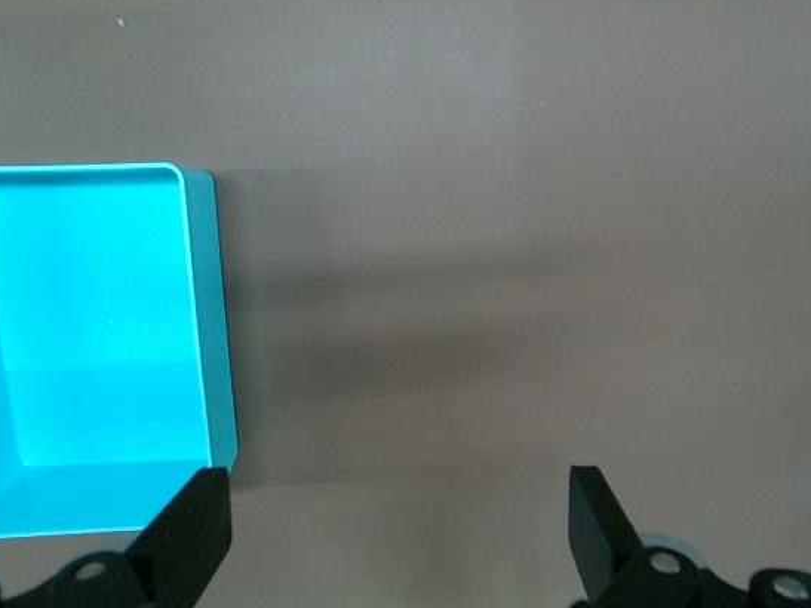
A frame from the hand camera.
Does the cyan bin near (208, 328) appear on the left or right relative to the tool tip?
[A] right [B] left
[B]
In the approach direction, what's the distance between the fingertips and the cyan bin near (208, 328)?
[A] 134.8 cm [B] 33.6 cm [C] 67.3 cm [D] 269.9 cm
[B]
